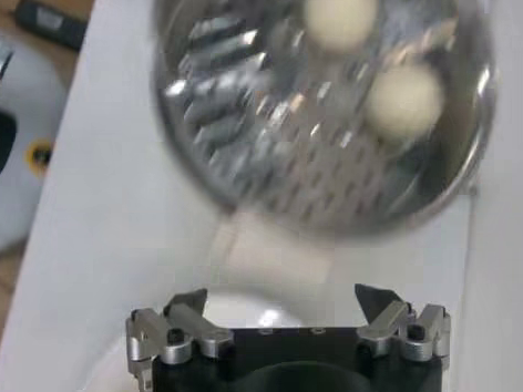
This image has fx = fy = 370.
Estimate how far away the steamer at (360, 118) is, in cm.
31.5
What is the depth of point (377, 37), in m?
0.357
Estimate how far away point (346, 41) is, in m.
0.334
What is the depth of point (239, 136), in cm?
32.6
